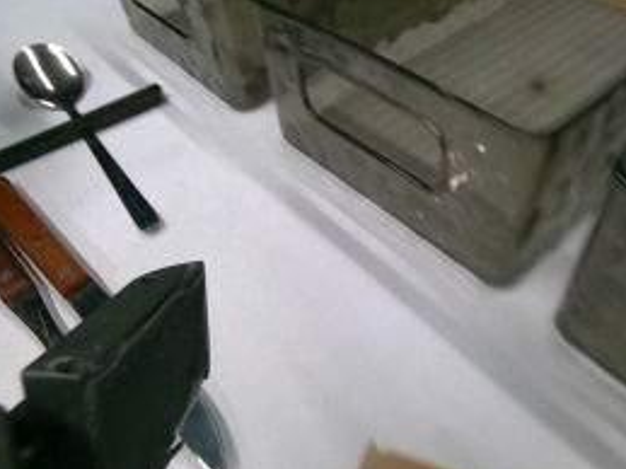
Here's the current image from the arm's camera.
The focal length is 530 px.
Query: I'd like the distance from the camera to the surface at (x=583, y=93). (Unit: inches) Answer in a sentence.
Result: The camera depth at the surface at (x=583, y=93) is 10.9 inches.
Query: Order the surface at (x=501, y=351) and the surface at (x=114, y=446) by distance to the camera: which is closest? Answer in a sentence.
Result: Of the surface at (x=501, y=351) and the surface at (x=114, y=446), the lower depth value goes to the surface at (x=114, y=446).
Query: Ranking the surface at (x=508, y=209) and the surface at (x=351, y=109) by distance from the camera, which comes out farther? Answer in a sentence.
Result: Looking at the surface at (x=508, y=209) and the surface at (x=351, y=109), the one further back is the surface at (x=351, y=109).
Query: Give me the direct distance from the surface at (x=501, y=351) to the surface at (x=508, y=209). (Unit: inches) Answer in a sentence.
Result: The real-world distance between the surface at (x=501, y=351) and the surface at (x=508, y=209) is approximately 2.1 inches.
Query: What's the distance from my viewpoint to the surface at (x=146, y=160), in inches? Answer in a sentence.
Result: The distance from the camera to the surface at (x=146, y=160) is 11.4 inches.
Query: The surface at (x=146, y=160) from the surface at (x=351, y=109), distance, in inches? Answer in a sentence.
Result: The surface at (x=351, y=109) lies at a distance from the surface at (x=146, y=160) of about 4.8 inches.
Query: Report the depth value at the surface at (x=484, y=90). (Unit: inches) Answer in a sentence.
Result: The surface at (x=484, y=90) lies at roughly 11.4 inches from the camera.
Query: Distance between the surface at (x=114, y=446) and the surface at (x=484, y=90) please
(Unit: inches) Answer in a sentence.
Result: The real-world distance between the surface at (x=114, y=446) and the surface at (x=484, y=90) is approximately 10.9 inches.
